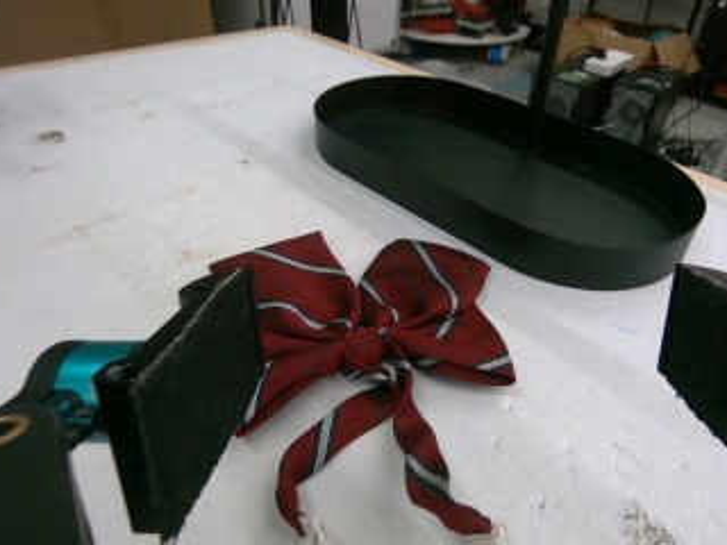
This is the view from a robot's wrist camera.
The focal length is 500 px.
> What's the distance from my viewpoint to the bow at pixel (x=371, y=330)?
21.7 centimetres
> How far away from the viewer does point (x=623, y=284) sit?
25.9 centimetres
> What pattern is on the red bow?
Grey and dark stripes
> How far away from the viewer does point (x=330, y=105) sit?
41.7 centimetres
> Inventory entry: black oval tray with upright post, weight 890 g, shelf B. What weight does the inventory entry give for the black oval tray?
890 g
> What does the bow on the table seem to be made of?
Fabric
> Give me the range from the camera to point (x=664, y=55).
212.2 centimetres
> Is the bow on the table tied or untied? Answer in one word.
Tied
